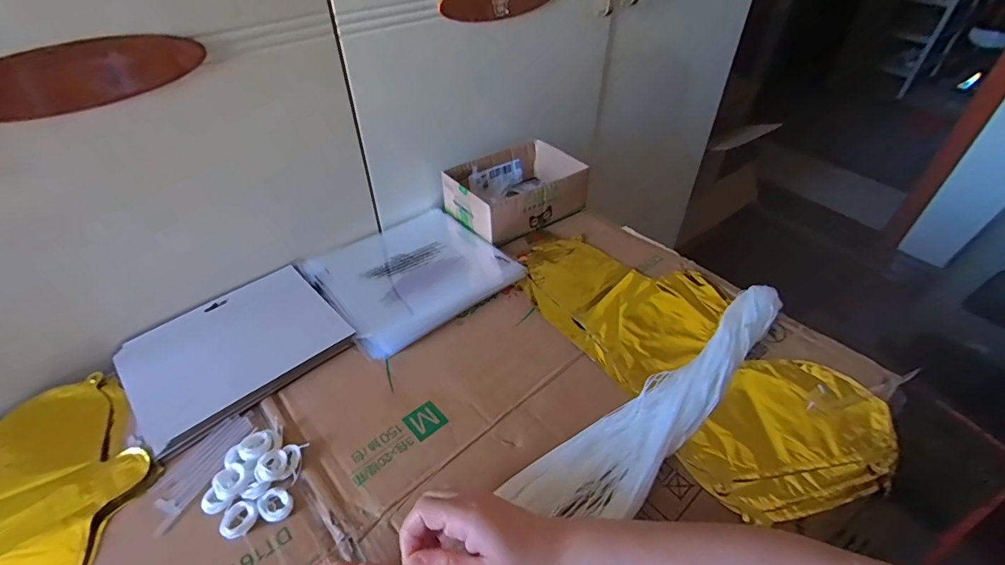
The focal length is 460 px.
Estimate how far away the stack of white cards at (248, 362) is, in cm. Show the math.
Endpoints: (135, 433), (334, 309)
Physical span ≈ 25.7 cm
Apparent span = √((334 − 135)² + (433 − 309)²) = 234 px
Depth = focal length × physical span / apparent span = 460 × 25.7 / 234 = 50.5 cm
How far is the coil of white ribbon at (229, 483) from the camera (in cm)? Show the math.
Endpoints: (216, 493), (251, 472)
Physical span ≈ 3.5 cm
Apparent span = √((251 − 216)² + (493 − 472)²) = 41 px
Depth = focal length × physical span / apparent span = 460 × 3.5 / 41 = 39.3 cm
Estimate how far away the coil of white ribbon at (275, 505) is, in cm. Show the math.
Endpoints: (256, 504), (293, 504)
Physical span ≈ 3.1 cm
Apparent span = 293 − 256 = 37 px
Depth = focal length × physical span / apparent span = 460 × 3.1 / 37 = 38.5 cm
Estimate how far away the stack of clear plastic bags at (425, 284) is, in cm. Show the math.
Endpoints: (358, 344), (508, 255)
Physical span ≈ 22.7 cm
Apparent span = √((508 − 358)² + (344 − 255)²) = 174 px
Depth = focal length × physical span / apparent span = 460 × 22.7 / 174 = 60.0 cm
